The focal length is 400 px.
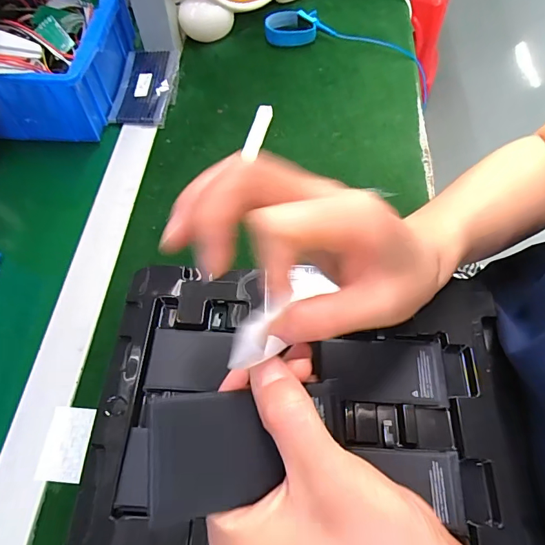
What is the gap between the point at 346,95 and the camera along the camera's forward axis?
478 millimetres

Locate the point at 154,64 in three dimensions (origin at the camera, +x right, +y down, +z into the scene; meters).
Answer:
(-0.140, -0.247, 0.480)

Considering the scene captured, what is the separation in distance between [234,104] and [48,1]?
23.1 centimetres

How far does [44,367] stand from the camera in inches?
12.64

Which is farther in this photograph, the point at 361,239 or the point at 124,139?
the point at 124,139

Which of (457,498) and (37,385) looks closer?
(457,498)

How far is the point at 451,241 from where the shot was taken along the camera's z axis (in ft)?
0.794

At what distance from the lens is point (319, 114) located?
461 millimetres

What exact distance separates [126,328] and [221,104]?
294 mm

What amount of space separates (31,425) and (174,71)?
1.329ft

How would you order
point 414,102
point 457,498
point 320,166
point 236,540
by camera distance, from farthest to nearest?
1. point 414,102
2. point 320,166
3. point 457,498
4. point 236,540

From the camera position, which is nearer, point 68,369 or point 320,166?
point 68,369

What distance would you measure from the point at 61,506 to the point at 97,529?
61mm

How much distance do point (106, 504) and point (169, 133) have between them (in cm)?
35.8

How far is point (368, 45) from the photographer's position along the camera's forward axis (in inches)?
20.19

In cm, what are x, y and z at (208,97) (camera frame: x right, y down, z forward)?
(-7.4, -20.4, 47.2)

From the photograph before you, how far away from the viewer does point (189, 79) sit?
0.494m

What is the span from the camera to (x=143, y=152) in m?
0.439

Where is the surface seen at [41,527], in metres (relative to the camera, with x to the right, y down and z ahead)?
(-0.158, 0.174, 0.275)

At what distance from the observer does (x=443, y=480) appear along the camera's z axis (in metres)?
0.249

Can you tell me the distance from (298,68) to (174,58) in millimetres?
151

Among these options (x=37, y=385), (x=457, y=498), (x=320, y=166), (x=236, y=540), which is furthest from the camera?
(x=320, y=166)

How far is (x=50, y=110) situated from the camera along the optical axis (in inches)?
16.21
